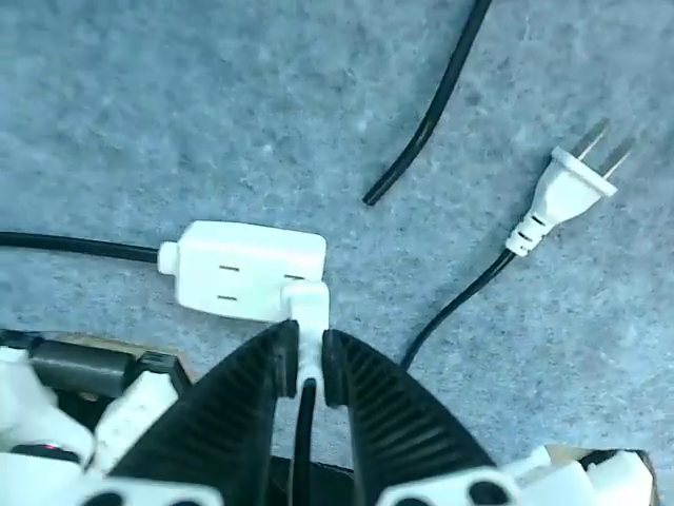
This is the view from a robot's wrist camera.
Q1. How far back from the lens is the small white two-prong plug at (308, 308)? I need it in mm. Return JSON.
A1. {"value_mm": 143}

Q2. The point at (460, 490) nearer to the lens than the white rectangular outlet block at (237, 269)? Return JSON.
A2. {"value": true}

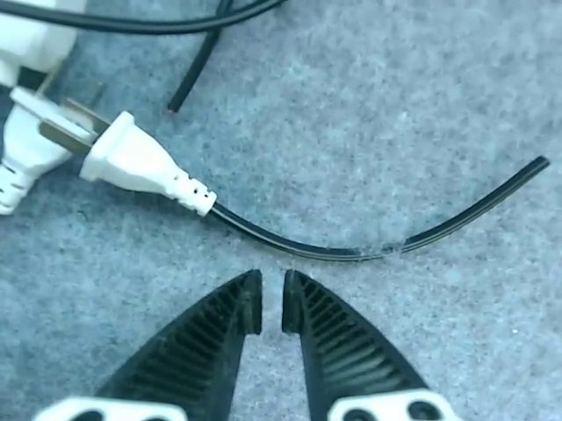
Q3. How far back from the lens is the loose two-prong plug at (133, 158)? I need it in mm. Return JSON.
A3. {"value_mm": 114}

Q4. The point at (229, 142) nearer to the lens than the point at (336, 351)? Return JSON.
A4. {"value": false}

